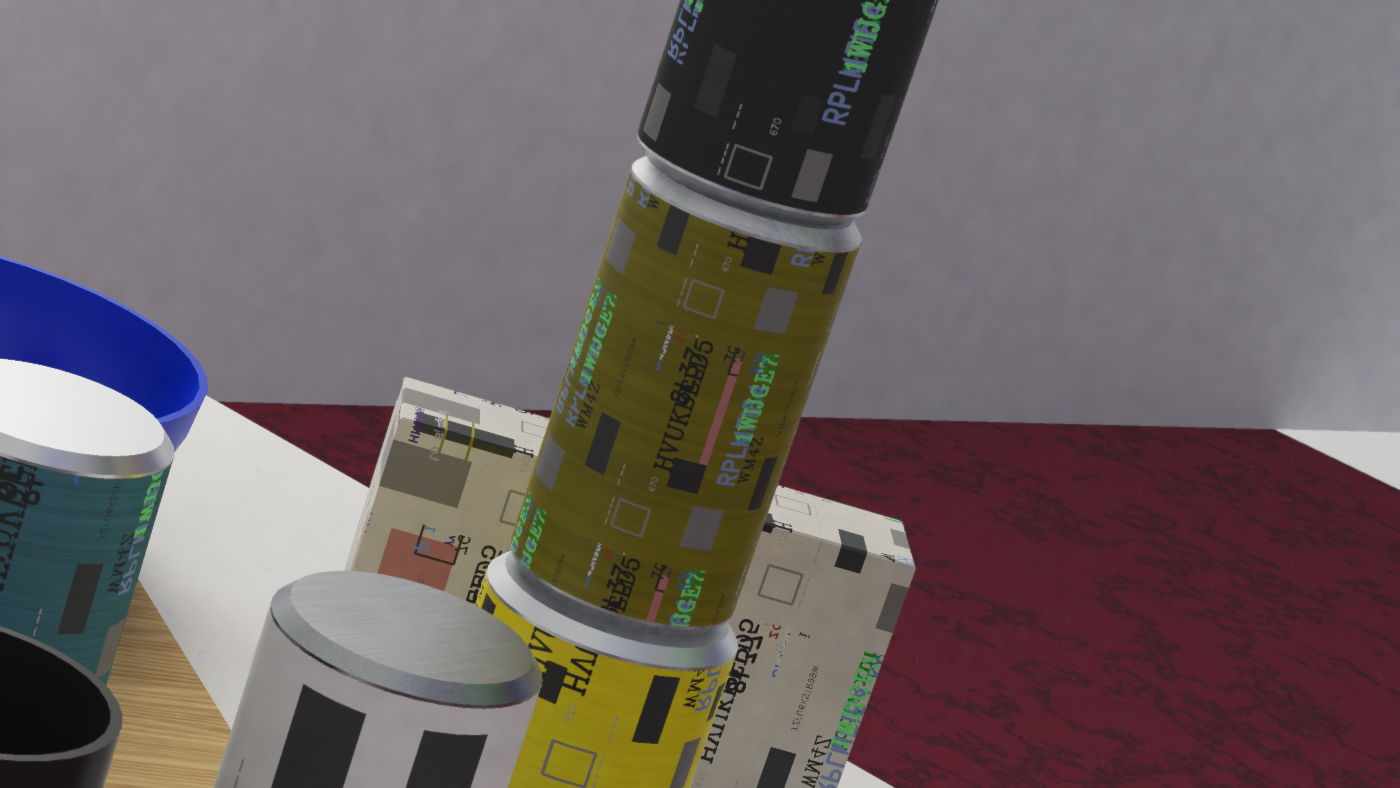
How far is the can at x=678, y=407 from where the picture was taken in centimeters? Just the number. 101.7
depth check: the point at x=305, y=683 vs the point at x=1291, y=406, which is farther point at x=1291, y=406
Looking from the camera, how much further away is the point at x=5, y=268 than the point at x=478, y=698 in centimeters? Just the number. 36.1
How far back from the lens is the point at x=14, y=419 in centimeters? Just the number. 103.4
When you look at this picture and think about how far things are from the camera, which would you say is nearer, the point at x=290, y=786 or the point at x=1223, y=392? point at x=290, y=786
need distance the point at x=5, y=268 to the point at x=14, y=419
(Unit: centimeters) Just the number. 30.1
